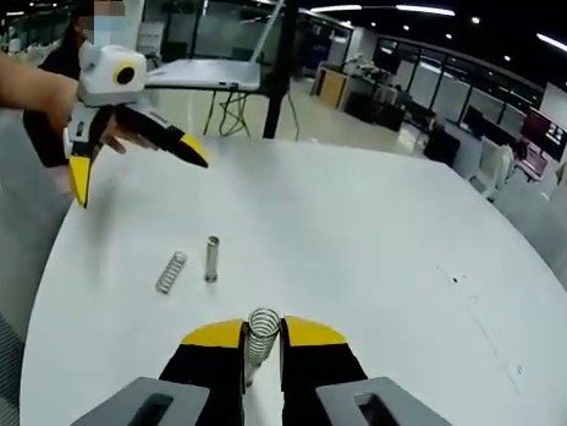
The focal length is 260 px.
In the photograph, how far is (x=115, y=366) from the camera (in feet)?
0.52

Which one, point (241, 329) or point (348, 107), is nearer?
point (241, 329)

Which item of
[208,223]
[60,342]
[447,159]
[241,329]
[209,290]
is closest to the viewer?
[241,329]

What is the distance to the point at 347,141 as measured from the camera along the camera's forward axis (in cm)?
336.4

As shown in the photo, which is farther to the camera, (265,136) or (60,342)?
(265,136)

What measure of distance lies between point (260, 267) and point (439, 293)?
279mm

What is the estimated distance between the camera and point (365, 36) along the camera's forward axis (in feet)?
16.26

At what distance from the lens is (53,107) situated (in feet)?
0.66

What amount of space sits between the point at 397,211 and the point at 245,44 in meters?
5.43

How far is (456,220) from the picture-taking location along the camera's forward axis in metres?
0.56

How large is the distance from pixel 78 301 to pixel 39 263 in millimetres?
95

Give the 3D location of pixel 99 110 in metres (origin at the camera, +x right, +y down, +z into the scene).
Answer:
(-0.198, -0.113, 0.214)

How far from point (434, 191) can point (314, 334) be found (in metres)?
0.73

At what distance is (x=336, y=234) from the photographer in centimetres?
39.4

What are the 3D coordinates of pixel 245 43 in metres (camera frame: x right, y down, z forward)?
(-0.711, -3.535, 4.529)

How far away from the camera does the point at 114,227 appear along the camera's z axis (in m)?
0.29

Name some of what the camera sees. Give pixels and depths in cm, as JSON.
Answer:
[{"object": "half-hidden spring", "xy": [263, 326], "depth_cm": 12.1}]

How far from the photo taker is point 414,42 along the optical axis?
14.699 feet
